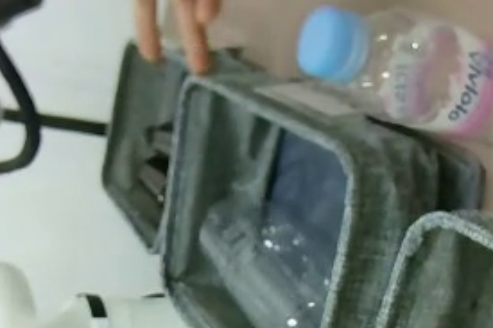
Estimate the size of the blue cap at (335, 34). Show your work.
Physical size ≈ 3.2 cm
Opposite edges: (324, 79), (342, 10)
Size in pixels = √((342 − 324)² + (79 − 10)²) = 71 px
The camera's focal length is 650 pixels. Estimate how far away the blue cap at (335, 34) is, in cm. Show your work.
Depth = focal length × physical size / size in pixels = 650 × 3.2 / 71 = 29.3 cm
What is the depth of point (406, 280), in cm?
34.1
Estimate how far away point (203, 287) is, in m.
0.662
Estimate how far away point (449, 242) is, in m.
0.333
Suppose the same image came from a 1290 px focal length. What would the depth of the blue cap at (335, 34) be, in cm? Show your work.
Depth = focal length × physical size / size in pixels = 1290 × 3.2 / 71 = 58.1 cm
